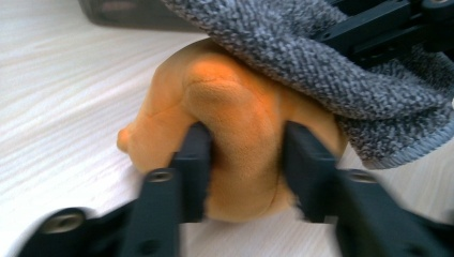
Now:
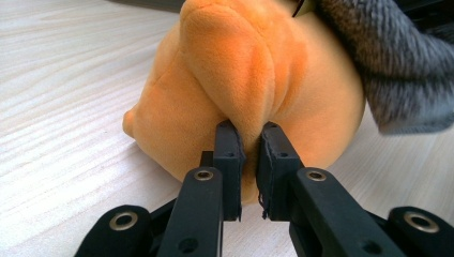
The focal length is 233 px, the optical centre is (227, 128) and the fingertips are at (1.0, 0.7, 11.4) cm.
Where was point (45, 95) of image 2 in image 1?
[41, 117]
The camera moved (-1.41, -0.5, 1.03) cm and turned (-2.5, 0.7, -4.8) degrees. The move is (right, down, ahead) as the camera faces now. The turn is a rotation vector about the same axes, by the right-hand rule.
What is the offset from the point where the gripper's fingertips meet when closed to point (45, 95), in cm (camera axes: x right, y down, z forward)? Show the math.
Match in image 1: (41, 117)
Lens distortion: small
Corrected for the turn = (41, 117) rotated by (2.5, -0.7, 4.8) degrees = (37, 91)
Disparity in x = 37 − 45 = -8 px, too small to triangulate
Estimated depth ≈ 16.7 cm
Right of the camera ≈ -13.2 cm
Down from the camera ≈ -2.4 cm
From the fingertips = (right, down, depth) − fingertips = (-13.2, -2.4, 16.7) − (1.0, 0.7, 11.4) = (-14.2, -3.1, 5.3) cm
If I closed now, would that point be between the fingertips? no
